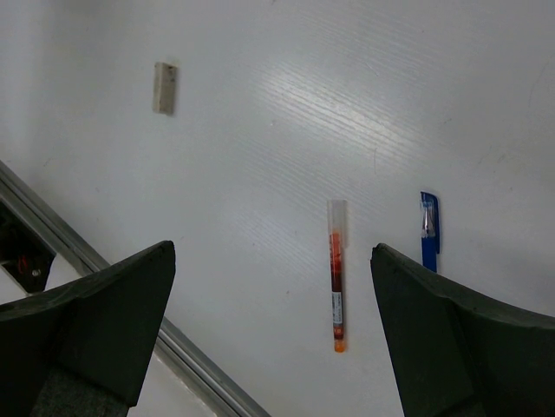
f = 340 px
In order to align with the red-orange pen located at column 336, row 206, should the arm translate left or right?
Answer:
Right.
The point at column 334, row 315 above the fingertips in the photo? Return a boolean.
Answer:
False.
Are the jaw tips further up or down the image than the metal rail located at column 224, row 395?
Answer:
Up.
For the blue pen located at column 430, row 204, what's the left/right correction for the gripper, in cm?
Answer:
12.0 centimeters right.
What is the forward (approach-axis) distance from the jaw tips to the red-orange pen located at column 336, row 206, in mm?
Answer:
About 116 millimeters.
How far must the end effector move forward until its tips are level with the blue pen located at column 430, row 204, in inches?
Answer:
About 3.6 inches.
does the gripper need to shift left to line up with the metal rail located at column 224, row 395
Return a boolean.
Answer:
True
